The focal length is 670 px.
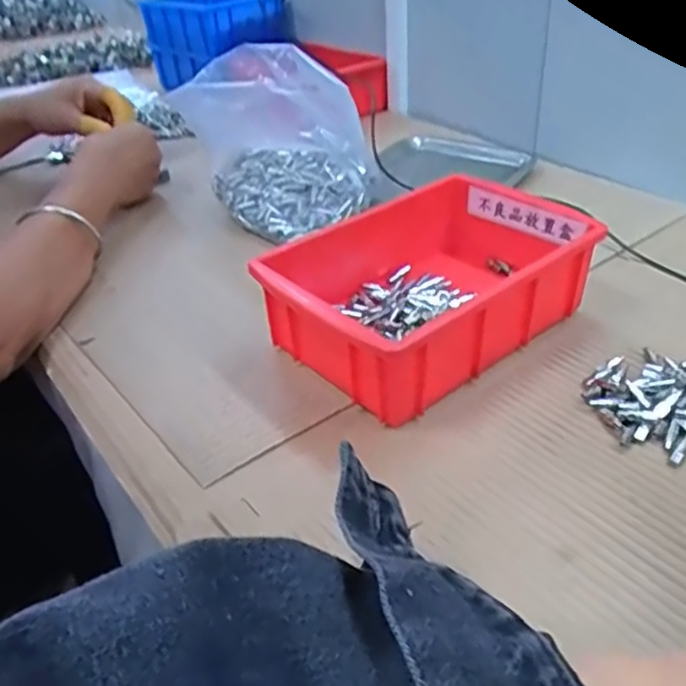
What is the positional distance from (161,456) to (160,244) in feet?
0.87

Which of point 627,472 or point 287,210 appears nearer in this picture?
point 627,472

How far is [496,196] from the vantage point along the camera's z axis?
48.4cm

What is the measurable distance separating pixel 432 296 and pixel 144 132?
0.34 metres

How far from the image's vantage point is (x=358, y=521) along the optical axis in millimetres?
236

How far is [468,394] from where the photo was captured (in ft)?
1.32

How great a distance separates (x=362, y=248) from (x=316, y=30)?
1.907 ft

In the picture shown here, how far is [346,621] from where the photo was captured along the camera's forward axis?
0.20 m

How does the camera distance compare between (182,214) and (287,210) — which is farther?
(182,214)

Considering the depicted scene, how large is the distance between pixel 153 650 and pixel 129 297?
39.1 cm

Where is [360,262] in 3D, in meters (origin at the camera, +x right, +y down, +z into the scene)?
(0.012, -0.058, 0.483)

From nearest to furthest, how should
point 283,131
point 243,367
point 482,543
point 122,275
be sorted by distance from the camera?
1. point 482,543
2. point 243,367
3. point 122,275
4. point 283,131

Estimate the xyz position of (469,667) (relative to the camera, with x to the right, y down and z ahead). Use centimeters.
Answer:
(3.6, 9.2, 18.9)

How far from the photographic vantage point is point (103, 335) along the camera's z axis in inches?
20.00

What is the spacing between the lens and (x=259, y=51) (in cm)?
57.1

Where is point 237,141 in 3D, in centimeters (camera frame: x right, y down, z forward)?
(-9.4, -18.1, 60.1)

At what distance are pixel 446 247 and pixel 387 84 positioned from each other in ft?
1.22

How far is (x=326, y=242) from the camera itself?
0.45 meters

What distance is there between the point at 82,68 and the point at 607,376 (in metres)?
0.99

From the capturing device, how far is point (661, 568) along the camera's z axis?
0.30 meters

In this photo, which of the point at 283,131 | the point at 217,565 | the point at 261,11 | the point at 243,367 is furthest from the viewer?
the point at 261,11

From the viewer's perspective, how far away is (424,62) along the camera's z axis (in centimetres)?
79.8

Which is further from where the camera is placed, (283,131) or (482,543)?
(283,131)
